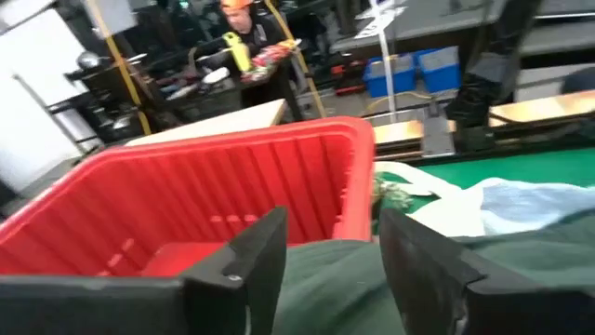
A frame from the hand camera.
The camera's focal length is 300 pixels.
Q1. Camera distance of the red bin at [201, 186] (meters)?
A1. 0.450 meters from the camera.

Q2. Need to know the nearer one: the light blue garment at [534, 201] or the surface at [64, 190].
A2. The light blue garment at [534, 201] is closest.

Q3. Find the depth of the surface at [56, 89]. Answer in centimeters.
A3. Approximately 331.0 centimeters.

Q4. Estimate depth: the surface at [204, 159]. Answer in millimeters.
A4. Roughly 415 millimeters from the viewpoint.

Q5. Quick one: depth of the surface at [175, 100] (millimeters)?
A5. It's 2041 millimeters away.

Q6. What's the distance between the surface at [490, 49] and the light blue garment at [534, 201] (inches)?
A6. Somewhere around 8.8 inches.

